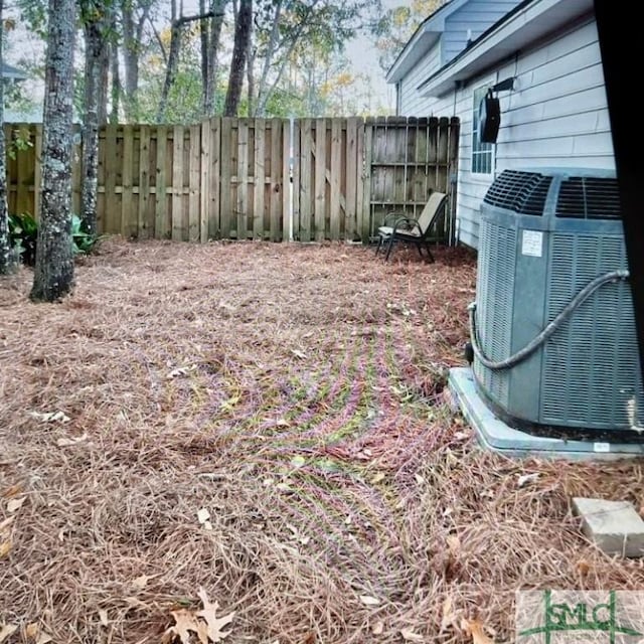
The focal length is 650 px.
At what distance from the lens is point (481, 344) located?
301 centimetres

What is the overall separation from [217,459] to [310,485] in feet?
1.42

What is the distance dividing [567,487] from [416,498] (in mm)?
538

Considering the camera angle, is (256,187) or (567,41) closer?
(567,41)

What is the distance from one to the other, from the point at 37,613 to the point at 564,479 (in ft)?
5.85

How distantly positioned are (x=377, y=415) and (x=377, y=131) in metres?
6.74

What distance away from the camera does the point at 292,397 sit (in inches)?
133

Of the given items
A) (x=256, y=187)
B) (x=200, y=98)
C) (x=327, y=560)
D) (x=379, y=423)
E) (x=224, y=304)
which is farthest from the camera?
(x=200, y=98)

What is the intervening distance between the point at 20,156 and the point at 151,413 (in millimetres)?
7361

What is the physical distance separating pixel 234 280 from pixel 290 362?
2583 mm

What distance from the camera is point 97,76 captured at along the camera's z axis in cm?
816

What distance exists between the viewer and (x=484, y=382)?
9.54 feet

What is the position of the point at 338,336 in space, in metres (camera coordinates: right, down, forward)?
(0.11, 0.10, 4.45)

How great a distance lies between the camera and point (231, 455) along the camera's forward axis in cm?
274

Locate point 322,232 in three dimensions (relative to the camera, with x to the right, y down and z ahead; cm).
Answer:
(1, -128, 934)

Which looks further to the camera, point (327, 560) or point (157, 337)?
point (157, 337)

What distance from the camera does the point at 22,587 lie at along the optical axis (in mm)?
1917

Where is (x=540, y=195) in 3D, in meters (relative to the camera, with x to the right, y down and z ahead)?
(0.85, -0.49, 2.51)

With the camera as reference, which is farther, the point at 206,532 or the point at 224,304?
the point at 224,304

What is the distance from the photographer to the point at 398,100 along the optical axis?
1811 centimetres

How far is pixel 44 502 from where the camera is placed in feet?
7.66

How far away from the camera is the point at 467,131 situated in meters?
8.87

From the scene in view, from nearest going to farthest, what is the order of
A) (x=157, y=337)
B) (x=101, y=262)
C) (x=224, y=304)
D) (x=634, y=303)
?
1. (x=634, y=303)
2. (x=157, y=337)
3. (x=224, y=304)
4. (x=101, y=262)
